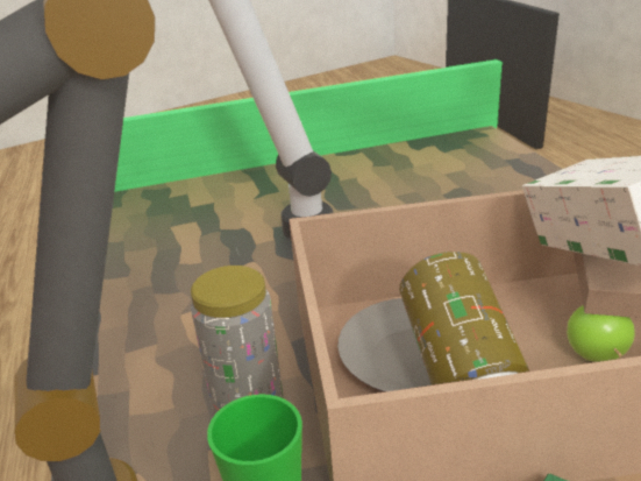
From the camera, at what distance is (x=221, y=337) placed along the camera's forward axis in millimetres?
537

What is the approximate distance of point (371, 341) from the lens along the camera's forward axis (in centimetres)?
68.0

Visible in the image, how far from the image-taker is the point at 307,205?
2.906ft

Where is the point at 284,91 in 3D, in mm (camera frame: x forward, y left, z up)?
(805, 46, 187)

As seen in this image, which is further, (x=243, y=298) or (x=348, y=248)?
(x=348, y=248)

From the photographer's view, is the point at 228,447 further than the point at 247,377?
No

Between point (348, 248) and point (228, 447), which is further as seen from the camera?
point (348, 248)

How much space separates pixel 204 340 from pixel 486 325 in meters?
0.243

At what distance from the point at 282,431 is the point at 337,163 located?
0.724 metres

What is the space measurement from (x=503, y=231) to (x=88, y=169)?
0.505 metres

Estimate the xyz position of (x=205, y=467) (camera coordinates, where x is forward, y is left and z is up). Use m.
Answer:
(0.555, 0.103, -0.202)

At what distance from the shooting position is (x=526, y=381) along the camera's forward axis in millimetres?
454

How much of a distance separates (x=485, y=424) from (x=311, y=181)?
46.6cm

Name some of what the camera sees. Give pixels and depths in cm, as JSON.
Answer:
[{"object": "box", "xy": [622, 288], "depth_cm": 59.3}]

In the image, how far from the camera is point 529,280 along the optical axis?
2.541 feet

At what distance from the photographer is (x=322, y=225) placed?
0.703m

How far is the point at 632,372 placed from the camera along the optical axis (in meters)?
0.464

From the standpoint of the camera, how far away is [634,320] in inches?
27.25
